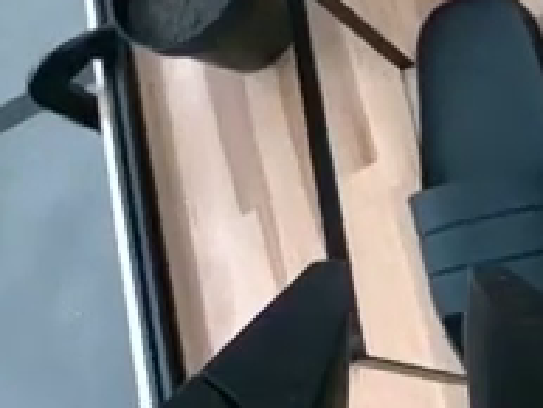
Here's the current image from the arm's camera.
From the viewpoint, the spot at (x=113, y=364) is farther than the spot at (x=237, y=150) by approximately 116.7 cm.
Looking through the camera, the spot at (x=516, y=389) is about 8.4 cm away.
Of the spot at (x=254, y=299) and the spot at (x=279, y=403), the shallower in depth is the spot at (x=279, y=403).
